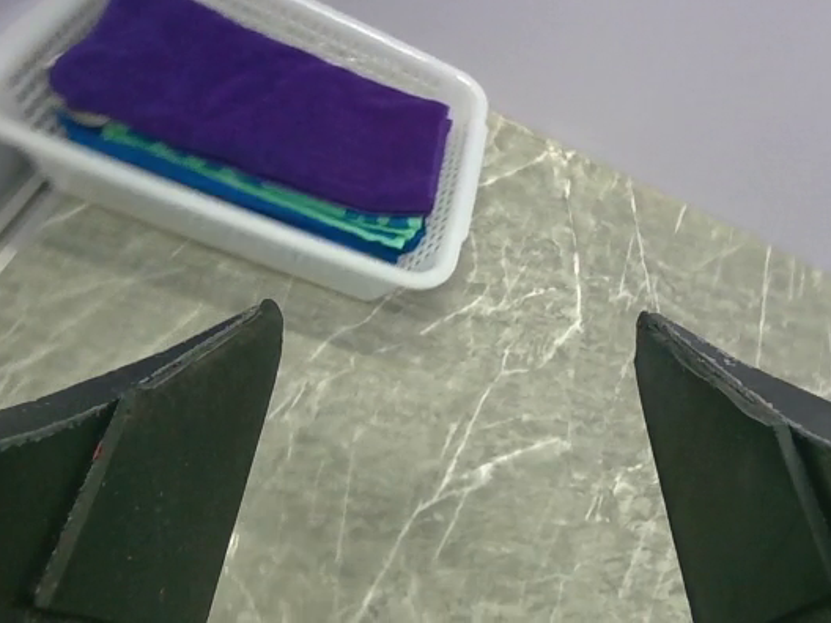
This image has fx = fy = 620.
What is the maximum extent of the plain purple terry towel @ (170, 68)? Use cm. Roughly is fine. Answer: 28
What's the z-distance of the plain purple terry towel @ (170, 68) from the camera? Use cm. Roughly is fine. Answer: 47
